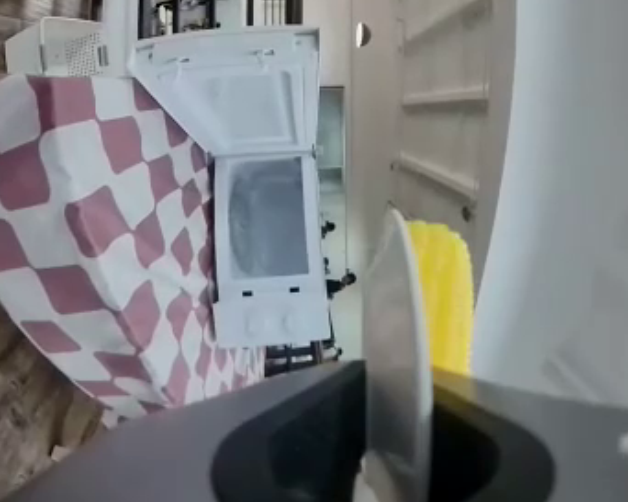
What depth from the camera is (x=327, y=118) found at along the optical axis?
5.485 meters

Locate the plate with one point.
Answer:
(397, 344)

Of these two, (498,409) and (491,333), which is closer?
(498,409)

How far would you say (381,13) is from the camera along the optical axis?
4.195 meters

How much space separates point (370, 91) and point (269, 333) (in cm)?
575.9

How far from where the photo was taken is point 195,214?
1.830 feet

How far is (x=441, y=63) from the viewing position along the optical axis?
368.6cm

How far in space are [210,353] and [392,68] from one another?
19.726ft

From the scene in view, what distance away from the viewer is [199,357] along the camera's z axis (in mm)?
512

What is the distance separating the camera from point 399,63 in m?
4.705

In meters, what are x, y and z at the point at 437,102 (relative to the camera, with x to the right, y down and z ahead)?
(2.066, -2.558, 4.002)

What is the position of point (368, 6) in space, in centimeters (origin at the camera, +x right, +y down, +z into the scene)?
(87.4, -475.3, 413.5)

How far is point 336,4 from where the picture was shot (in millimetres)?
4123

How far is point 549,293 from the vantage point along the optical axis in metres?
1.919

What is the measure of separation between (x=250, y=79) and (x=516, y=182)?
5.680 ft

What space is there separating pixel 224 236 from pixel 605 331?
328.7 centimetres

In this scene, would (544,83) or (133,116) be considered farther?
(544,83)

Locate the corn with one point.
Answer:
[447, 296]

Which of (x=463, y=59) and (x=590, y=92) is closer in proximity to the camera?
(x=590, y=92)
